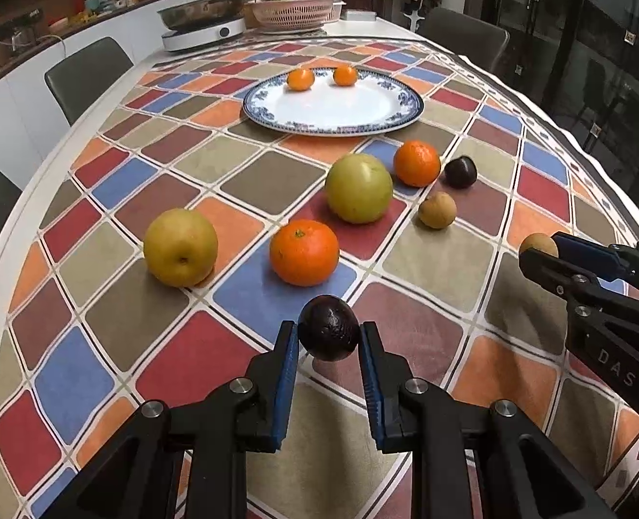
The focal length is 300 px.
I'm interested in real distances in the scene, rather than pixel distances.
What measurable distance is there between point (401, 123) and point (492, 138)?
0.422ft

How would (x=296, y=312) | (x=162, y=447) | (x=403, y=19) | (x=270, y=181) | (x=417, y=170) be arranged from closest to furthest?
(x=162, y=447), (x=296, y=312), (x=417, y=170), (x=270, y=181), (x=403, y=19)

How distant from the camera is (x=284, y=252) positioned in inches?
6.38

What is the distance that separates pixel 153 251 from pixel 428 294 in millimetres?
166

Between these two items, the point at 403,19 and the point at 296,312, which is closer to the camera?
the point at 296,312

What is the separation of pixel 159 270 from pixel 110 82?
927 mm

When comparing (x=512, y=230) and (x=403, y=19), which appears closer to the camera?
(x=512, y=230)

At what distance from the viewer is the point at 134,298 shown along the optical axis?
0.18 meters

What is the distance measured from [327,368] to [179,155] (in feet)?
0.84

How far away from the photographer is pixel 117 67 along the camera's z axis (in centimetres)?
65.6

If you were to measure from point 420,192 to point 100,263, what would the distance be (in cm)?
26.9

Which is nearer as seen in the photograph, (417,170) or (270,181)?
(417,170)

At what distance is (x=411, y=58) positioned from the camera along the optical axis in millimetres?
480

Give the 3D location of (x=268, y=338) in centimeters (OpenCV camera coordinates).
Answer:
(-2.9, 4.4, 16.2)

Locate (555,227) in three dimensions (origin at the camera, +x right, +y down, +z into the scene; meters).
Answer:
(0.215, -0.028, 0.209)

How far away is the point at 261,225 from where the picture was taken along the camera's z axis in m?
0.21

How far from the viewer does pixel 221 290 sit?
180 mm

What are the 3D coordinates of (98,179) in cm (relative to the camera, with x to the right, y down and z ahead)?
(-25.4, -9.0, 26.3)

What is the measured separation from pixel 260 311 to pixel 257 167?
0.463 feet

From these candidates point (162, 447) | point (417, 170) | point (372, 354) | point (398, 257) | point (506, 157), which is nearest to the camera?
point (162, 447)

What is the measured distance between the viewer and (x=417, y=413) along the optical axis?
0.07 meters

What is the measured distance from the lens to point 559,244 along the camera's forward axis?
0.14 meters

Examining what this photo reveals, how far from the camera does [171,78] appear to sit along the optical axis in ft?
1.50
